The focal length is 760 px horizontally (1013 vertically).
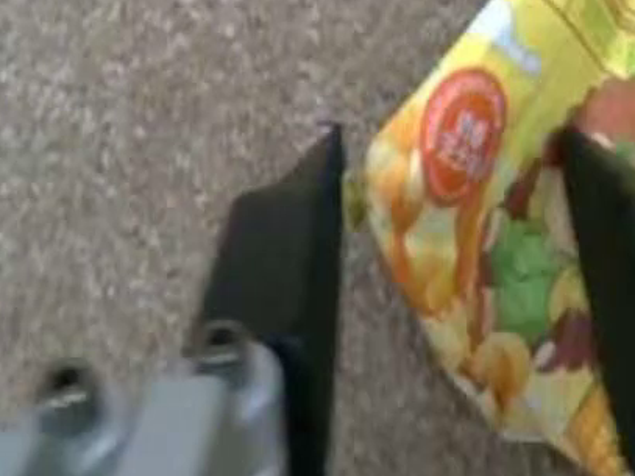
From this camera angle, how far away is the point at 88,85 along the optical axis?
232 mm

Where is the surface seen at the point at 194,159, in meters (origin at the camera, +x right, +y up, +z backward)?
(-0.034, 0.017, -0.224)

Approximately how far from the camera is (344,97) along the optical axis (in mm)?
216

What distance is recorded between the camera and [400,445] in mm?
207

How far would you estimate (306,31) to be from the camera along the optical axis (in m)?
0.220

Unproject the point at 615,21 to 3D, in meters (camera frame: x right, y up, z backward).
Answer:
(0.059, 0.032, -0.143)

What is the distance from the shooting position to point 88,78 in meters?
0.232

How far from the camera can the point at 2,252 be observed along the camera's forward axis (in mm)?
233

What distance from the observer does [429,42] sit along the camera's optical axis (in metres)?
0.211

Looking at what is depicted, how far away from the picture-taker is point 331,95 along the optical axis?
8.53 inches

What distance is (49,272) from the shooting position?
230 mm
